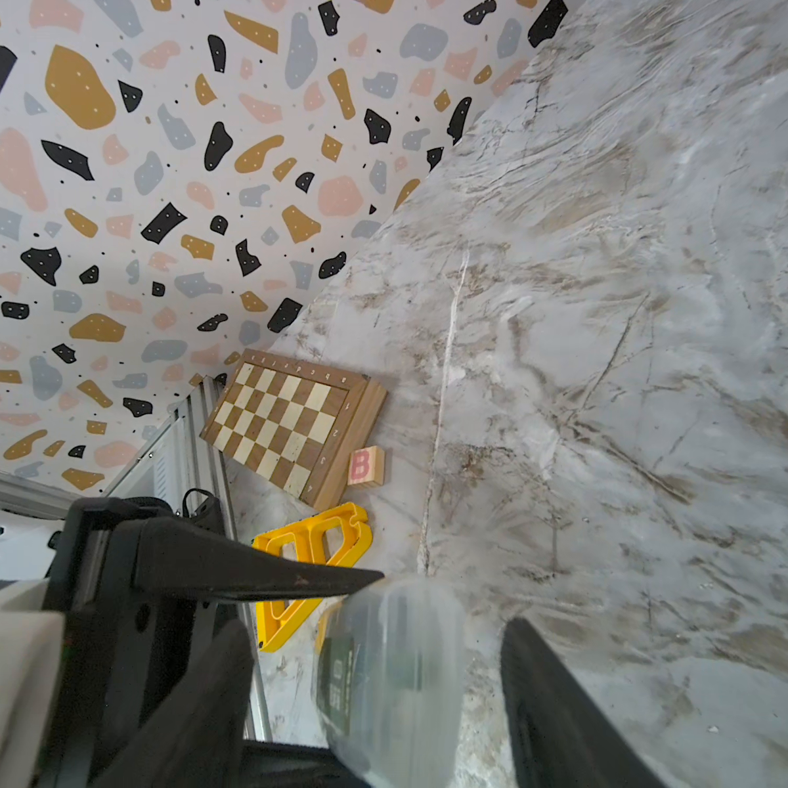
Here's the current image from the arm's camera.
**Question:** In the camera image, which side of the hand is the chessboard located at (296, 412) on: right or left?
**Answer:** left

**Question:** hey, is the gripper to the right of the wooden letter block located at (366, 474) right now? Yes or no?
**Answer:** yes

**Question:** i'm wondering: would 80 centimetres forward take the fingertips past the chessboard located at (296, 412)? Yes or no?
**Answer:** yes

